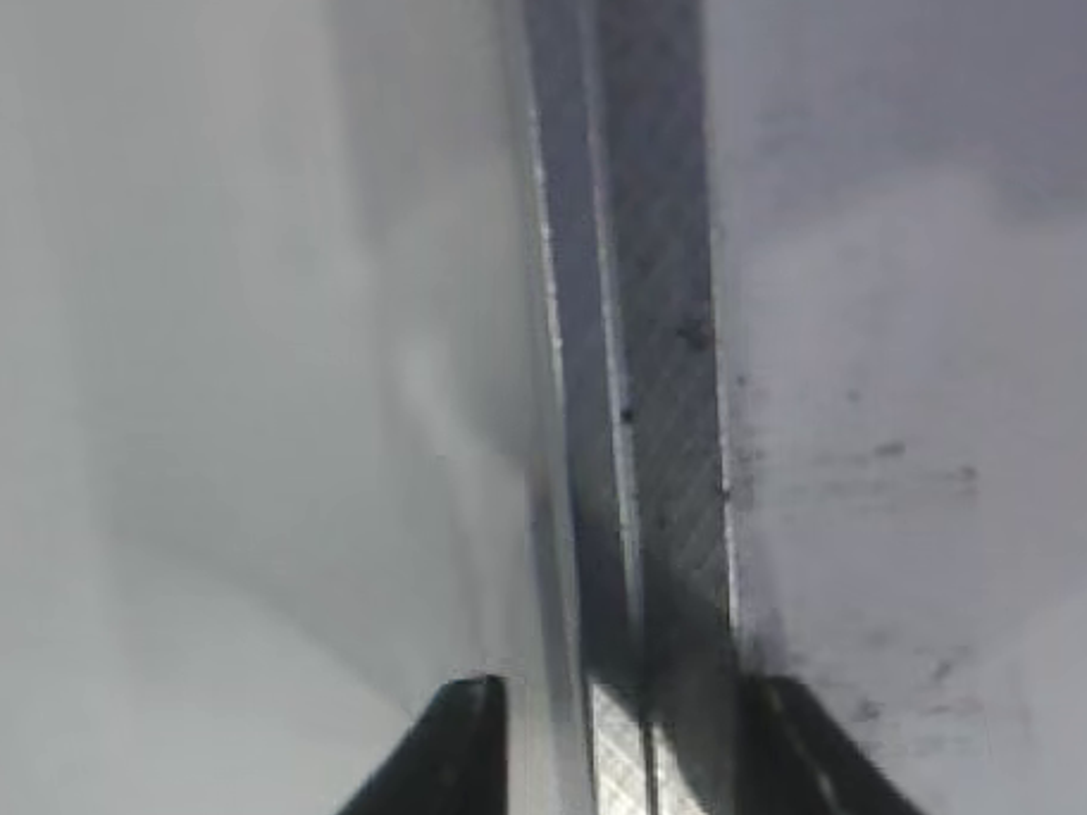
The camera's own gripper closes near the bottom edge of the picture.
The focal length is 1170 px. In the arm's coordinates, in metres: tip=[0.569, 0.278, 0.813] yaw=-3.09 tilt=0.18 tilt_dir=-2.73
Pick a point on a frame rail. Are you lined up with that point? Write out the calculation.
Frame rail: pixel (649, 280)
Spot straight below the gripper: (623, 788)
Error right in the image ≈ 0.002 m
Error up in the image ≈ 0.053 m
Image right, in the arm's axes = (cos(yaw), sin(yaw)) = (cos(-3.09), sin(-3.09)) = (-0.999, -0.052)
Image up, in the arm's axes = (-sin(yaw), cos(yaw)) = (0.052, -0.999)
Move = error right * image right + error up * image up = 0.002 * (-0.999, -0.052) + 0.053 * (0.052, -0.999) = (0.001, -0.053) m
New position = tip + move = (0.569, 0.278) + (0.001, -0.053) = (0.570, 0.225) m
Length of the move = sqrt(0.001^2 + (-0.053)^2) = 0.053 m
Lined up (within 0.02 m)? 0.053 >= 0.02, so no
